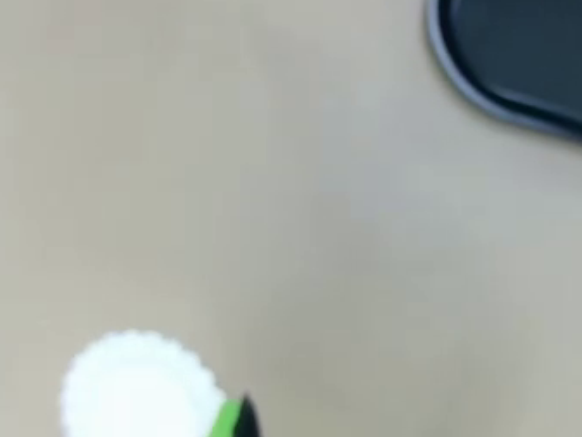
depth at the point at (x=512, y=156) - 0.311 metres
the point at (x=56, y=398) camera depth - 0.344 metres
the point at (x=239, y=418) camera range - 0.122 metres
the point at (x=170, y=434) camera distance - 0.336 metres
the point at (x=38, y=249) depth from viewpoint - 0.343 metres
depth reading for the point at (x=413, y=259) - 0.319 metres
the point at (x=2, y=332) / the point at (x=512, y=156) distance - 0.307 metres
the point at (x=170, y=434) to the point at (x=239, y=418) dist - 0.236 metres
